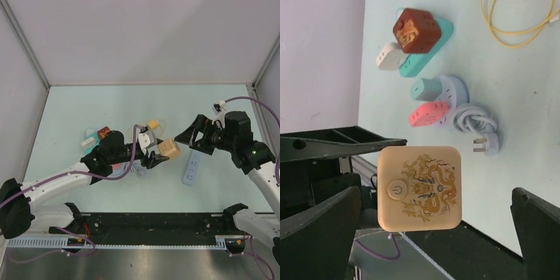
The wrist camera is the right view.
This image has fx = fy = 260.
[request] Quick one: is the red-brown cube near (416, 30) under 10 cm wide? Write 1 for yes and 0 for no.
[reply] 1
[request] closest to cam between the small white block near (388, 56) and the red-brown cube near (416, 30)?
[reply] the red-brown cube
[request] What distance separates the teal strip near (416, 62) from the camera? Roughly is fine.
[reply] approximately 52 cm
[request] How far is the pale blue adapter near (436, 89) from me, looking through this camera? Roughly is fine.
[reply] approximately 46 cm
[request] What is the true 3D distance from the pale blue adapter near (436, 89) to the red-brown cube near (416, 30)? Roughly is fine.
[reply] approximately 10 cm
